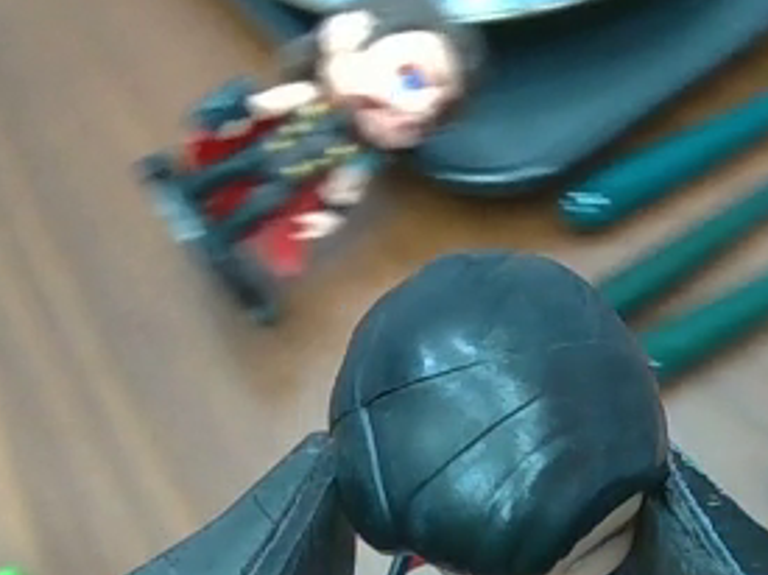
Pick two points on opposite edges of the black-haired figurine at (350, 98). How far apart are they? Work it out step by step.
Physical span ≈ 9.3 cm
Edge pixels: (198, 250), (443, 6)
Span in the image = √((443 - 198)² + (250 - 6)²) = 346 px
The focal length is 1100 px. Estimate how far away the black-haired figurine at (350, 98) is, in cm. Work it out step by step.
Distance from the camera = focal length × physical span / span in the image = 1100 × 9.3 / 346 = 29.6 cm
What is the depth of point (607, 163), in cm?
33.9
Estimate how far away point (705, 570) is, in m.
0.096
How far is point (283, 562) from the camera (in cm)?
9.8
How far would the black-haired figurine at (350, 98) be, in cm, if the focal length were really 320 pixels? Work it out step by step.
Distance from the camera = focal length × physical span / span in the image = 320 × 9.3 / 346 = 8.6 cm
